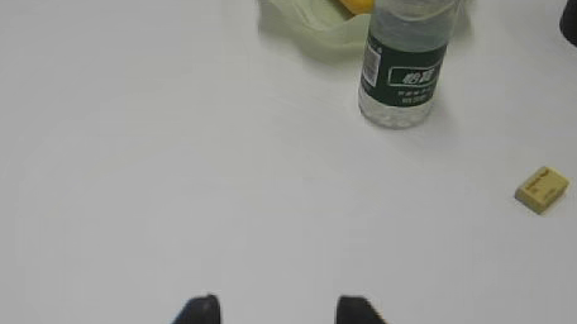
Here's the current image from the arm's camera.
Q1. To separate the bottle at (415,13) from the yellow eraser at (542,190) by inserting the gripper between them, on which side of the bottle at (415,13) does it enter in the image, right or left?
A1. right

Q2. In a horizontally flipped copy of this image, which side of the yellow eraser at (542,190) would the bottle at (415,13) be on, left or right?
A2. right

